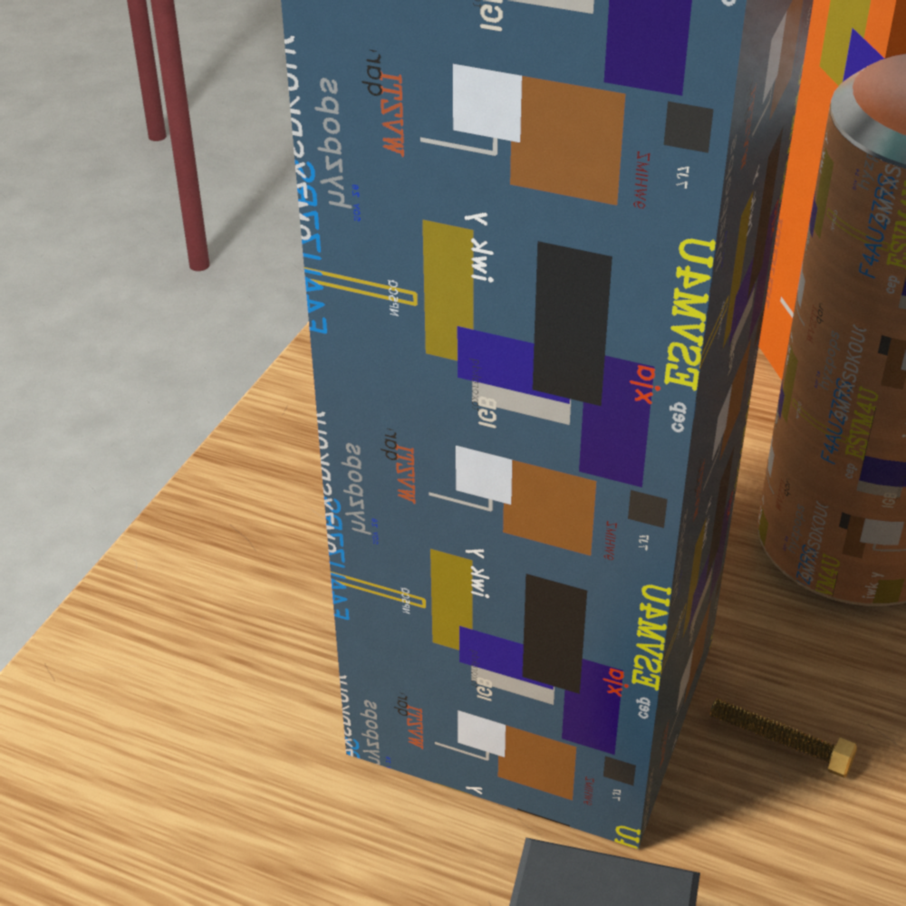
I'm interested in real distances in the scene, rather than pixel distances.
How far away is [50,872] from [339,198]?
0.172 m

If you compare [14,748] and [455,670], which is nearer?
[455,670]

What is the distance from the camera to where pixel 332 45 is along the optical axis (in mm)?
230

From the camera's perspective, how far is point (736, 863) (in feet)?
1.073

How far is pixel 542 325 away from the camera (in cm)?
24.9

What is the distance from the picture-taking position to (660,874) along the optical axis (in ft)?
0.935

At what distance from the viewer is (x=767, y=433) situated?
17.35 inches

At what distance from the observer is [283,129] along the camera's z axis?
230.1 centimetres

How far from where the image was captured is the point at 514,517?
0.279m

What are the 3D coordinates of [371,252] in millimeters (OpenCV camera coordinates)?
(-14, -34, 253)

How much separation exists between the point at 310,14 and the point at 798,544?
209 millimetres

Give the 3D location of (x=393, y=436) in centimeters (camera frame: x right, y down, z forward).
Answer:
(-1.1, -0.3, 27.8)

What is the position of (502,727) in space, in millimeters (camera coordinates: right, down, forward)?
(11, 60, 321)

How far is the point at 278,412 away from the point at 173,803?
14.4cm

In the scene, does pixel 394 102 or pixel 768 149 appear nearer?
pixel 394 102

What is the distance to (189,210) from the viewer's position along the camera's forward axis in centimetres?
193.5

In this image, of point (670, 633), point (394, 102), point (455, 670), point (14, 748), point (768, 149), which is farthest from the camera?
point (14, 748)

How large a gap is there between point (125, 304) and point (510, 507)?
173.0cm

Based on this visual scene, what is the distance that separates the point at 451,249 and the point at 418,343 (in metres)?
0.022

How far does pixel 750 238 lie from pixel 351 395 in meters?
0.078

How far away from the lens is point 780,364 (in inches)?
18.02

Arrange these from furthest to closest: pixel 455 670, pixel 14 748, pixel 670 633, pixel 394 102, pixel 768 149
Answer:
1. pixel 14 748
2. pixel 455 670
3. pixel 670 633
4. pixel 768 149
5. pixel 394 102

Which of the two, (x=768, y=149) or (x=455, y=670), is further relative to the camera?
(x=455, y=670)
